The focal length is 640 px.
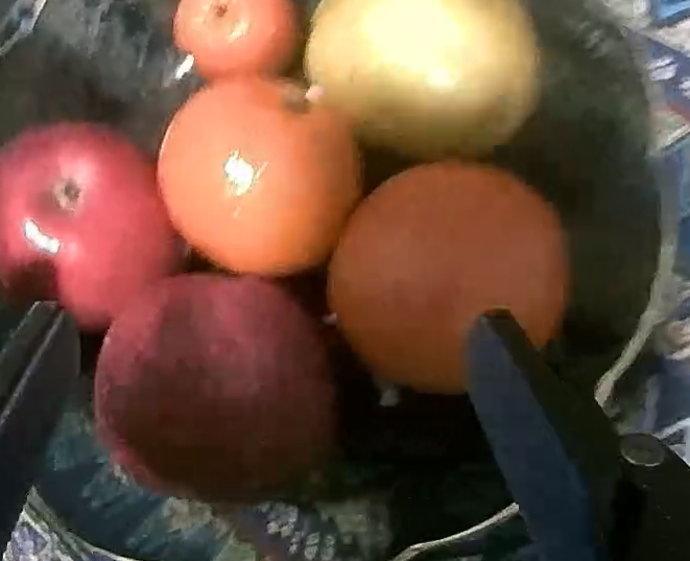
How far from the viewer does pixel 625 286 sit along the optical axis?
15.7 centimetres

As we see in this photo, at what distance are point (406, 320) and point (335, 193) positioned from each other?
0.042 metres

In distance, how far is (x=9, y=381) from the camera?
8.8cm

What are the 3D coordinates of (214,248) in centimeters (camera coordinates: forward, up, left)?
(18.6, 0.9, 3.8)

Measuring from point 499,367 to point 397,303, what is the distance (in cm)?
6.2

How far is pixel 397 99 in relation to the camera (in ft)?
0.573

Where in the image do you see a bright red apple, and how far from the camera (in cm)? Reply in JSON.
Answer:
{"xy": [70, 219], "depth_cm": 18.0}

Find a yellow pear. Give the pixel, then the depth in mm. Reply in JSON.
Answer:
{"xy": [425, 52], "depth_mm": 169}

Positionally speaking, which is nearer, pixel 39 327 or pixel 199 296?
pixel 39 327

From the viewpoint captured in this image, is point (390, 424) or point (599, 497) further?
point (390, 424)

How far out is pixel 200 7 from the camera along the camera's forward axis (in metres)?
0.210

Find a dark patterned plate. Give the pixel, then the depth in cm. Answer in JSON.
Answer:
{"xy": [608, 104], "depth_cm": 17.0}

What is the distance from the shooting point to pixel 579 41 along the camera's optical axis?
17.6 cm

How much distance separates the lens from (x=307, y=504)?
0.208 meters

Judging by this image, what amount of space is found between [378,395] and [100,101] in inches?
6.68

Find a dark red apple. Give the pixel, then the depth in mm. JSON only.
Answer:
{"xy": [216, 387], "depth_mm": 153}

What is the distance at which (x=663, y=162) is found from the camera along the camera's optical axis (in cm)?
15.5

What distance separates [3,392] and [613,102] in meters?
0.166

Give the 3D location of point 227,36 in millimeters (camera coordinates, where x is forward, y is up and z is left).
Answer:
(210, 85, 41)

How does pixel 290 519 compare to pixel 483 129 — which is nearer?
pixel 483 129

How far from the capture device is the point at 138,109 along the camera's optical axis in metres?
0.257
